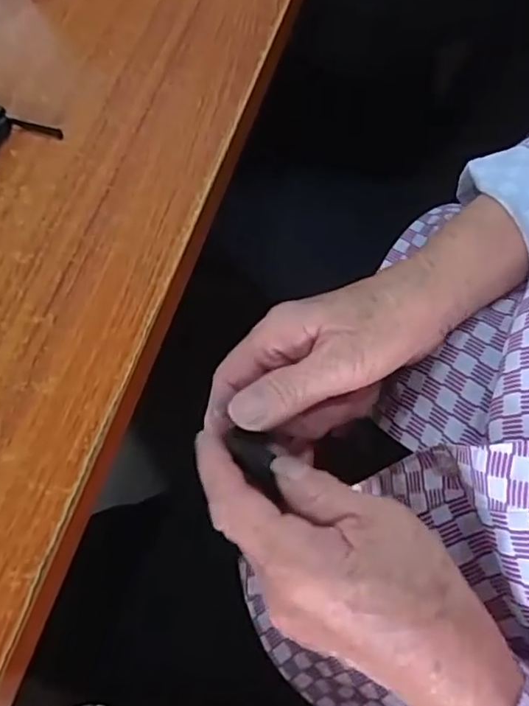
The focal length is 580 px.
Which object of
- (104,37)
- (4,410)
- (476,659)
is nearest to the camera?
(476,659)

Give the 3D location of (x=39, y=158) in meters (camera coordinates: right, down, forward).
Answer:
(-0.151, -0.134, 0.396)

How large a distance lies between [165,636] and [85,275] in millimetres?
413

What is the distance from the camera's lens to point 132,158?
388mm

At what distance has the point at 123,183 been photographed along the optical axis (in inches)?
15.15

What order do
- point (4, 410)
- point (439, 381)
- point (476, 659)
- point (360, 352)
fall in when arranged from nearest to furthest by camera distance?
point (476, 659) → point (360, 352) → point (439, 381) → point (4, 410)

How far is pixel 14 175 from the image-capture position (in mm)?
395

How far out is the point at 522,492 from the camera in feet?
0.80

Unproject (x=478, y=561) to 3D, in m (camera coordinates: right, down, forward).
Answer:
(0.106, 0.099, 0.291)

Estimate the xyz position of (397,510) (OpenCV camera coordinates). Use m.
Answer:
(0.058, 0.065, 0.257)

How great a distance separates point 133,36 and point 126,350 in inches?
9.48

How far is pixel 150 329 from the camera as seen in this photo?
1.172ft

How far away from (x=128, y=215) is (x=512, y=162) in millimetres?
239

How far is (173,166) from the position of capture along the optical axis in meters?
0.38

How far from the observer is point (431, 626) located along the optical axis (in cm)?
23.5

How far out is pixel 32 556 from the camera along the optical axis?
334mm

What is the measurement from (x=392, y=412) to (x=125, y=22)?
344 millimetres

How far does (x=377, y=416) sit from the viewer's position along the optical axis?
13.15 inches

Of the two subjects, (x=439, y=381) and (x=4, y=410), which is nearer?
(x=439, y=381)

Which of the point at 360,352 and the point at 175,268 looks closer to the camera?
the point at 360,352

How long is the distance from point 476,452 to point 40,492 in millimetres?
230

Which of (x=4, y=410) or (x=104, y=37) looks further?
(x=104, y=37)

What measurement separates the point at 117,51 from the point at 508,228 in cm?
31.2
